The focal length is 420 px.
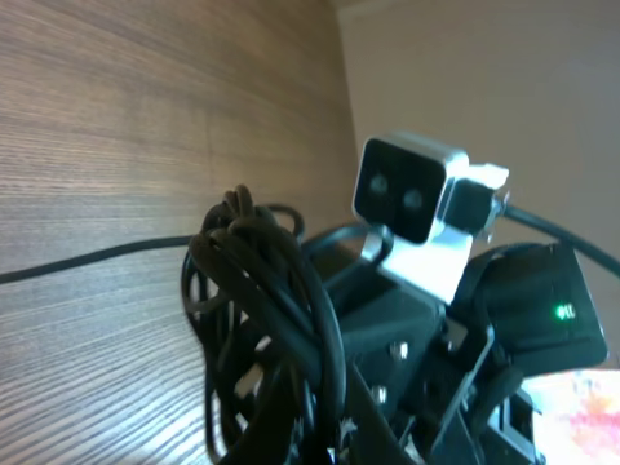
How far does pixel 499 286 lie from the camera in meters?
0.226

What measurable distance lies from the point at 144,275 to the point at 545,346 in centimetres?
33.0

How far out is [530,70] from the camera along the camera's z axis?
0.742 m

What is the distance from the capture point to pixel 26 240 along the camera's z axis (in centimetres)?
30.7

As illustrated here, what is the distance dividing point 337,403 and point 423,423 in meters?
0.129

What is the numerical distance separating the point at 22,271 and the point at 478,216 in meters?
0.306

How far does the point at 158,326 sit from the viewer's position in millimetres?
399

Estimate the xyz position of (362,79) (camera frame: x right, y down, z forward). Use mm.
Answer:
(111, -325, 886)

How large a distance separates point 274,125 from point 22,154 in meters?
0.360

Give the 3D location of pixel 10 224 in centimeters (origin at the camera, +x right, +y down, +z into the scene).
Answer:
(-21.0, -0.6, 29.9)

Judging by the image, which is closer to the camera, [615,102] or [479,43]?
[615,102]

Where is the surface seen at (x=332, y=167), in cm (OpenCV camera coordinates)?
(4.2, -12.1, 78.1)

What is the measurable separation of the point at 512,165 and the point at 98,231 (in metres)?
0.705

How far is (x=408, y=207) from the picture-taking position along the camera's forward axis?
0.584 ft

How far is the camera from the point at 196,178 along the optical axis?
1.533 ft

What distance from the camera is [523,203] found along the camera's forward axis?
0.770 metres

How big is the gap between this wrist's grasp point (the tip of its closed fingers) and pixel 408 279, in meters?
0.106

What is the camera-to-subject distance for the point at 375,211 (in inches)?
7.39

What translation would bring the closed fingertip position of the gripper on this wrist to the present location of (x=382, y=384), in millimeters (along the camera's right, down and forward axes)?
(28, 28, 75)

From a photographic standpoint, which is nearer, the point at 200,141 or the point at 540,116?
the point at 200,141

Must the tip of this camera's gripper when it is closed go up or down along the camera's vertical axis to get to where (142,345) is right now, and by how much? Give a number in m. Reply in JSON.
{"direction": "down", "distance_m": 0.069}

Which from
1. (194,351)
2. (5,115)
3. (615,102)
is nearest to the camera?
(5,115)

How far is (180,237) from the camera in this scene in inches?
17.10

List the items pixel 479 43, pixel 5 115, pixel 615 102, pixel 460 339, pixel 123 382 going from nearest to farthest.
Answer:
pixel 460 339
pixel 5 115
pixel 123 382
pixel 615 102
pixel 479 43

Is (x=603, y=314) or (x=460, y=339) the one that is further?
(x=603, y=314)

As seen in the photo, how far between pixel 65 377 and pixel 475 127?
0.759 m

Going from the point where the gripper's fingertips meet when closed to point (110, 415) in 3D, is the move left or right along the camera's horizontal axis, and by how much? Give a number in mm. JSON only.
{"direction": "left", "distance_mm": 166}
